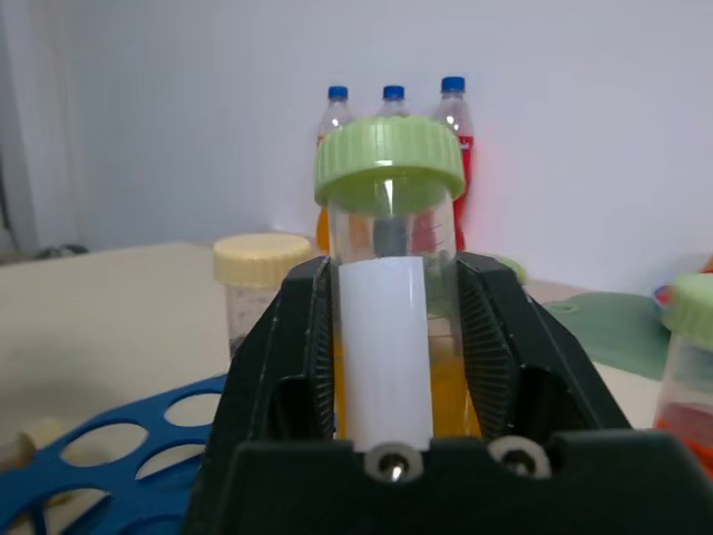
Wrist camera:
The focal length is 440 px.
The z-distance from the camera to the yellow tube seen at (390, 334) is 7.9 centimeters.
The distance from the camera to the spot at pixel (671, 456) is 5.5 centimeters.
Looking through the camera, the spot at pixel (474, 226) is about 61.6 centimeters away.
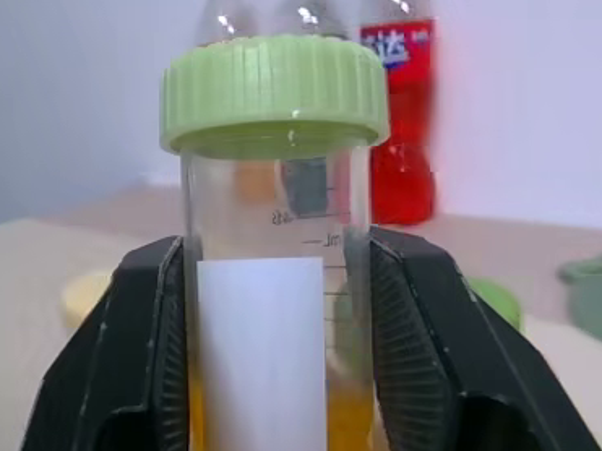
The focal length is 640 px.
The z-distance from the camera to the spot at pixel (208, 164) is 8.5 centimeters.
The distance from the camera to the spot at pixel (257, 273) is 8.1 centimeters.
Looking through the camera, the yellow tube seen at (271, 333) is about 8.1 centimeters away.
